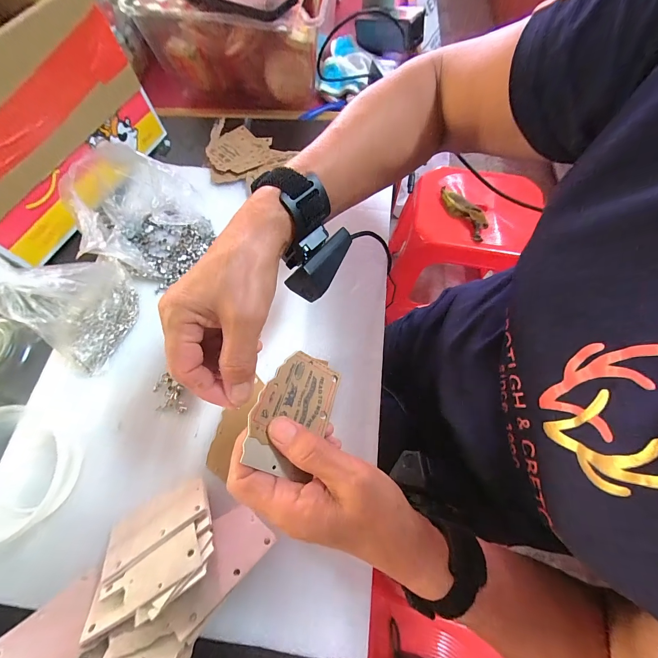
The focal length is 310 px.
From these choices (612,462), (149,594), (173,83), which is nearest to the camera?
(612,462)

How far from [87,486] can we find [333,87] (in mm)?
702

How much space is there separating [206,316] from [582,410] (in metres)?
0.24

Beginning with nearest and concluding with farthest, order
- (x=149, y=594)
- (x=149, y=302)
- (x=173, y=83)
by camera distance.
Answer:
(x=149, y=594)
(x=149, y=302)
(x=173, y=83)

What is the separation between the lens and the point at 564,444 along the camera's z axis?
19.6cm

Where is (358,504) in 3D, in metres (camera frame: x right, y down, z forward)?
(0.017, 0.103, 0.181)

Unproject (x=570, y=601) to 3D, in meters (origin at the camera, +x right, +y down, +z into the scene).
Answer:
(0.170, 0.193, 0.216)

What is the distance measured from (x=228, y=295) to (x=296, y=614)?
28.8 centimetres

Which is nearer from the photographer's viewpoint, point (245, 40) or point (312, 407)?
point (312, 407)

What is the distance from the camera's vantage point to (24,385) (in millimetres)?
328

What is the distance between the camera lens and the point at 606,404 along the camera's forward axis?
0.579 feet

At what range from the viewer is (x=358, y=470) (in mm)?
185

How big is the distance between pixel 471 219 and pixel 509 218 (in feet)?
0.29

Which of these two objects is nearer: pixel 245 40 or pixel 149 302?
pixel 149 302

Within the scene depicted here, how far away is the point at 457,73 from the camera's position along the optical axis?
0.25 meters

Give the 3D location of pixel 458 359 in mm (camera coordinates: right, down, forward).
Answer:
(144, 34, 340)

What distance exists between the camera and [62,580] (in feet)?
0.88

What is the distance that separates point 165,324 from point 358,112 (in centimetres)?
21.5

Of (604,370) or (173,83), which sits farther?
(173,83)

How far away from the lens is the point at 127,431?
0.32 metres

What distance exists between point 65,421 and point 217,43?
0.59 meters

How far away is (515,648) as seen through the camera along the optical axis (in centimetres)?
21.7

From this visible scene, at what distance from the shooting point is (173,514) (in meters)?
0.26
